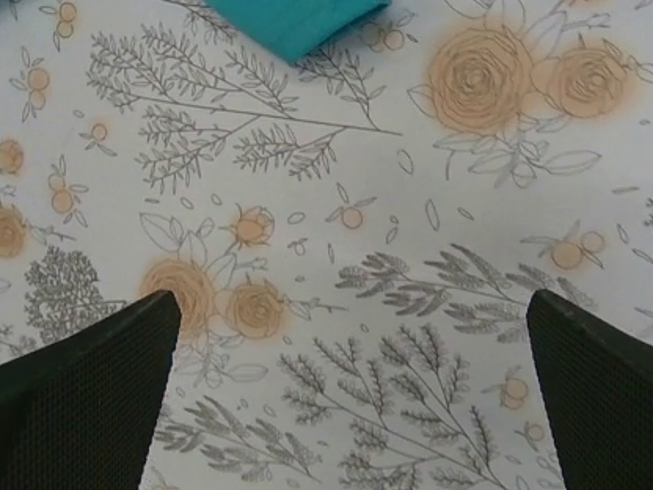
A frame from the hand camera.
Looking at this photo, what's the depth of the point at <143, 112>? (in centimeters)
The point at <143, 112> sits about 28.9 cm away.
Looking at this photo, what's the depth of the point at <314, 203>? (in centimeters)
Looks like 26.9 cm.
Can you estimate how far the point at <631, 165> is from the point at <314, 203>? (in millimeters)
Just about 128 mm.
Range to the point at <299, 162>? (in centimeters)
Its depth is about 26.8 cm.
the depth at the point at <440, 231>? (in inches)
The depth is 10.0 in.
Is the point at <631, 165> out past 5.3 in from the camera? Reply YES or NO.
YES
